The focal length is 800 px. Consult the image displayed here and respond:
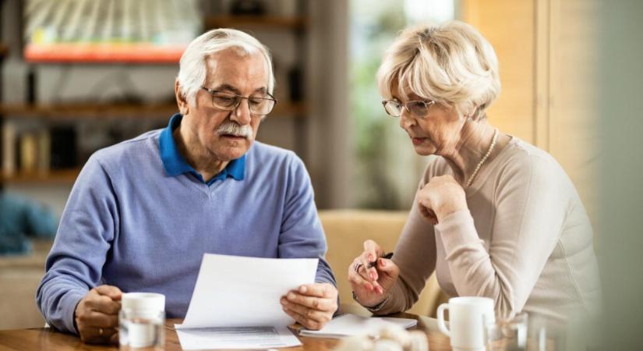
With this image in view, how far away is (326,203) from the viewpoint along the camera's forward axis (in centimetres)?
550

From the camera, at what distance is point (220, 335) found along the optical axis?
1.41 metres

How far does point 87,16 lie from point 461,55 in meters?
4.28

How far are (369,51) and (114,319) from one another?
3872 mm

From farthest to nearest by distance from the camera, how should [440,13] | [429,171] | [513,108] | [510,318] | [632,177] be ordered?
[440,13] > [513,108] > [429,171] > [510,318] > [632,177]

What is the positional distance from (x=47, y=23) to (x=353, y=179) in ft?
7.44

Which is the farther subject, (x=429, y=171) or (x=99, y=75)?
(x=99, y=75)

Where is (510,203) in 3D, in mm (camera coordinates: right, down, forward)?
(364, 53, 1552)

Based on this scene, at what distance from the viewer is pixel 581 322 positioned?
31.0 inches

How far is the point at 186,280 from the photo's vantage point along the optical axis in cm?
175

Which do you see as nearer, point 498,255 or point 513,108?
point 498,255

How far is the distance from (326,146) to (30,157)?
1.95 metres

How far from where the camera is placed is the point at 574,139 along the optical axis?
2.14 ft

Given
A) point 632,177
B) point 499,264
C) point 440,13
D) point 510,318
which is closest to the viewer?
point 632,177

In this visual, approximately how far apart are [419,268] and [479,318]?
0.54 meters

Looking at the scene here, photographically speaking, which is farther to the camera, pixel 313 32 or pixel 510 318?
pixel 313 32

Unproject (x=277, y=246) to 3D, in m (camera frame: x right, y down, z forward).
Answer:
(-0.10, 0.16, 1.85)

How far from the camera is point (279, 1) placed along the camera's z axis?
5707 mm

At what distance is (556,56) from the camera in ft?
9.61

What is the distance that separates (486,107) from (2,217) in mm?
3752

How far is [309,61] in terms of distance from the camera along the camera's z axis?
5.62m

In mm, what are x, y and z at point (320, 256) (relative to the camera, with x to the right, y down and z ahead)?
(-2, 185, 1844)

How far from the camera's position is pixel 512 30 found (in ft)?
10.6
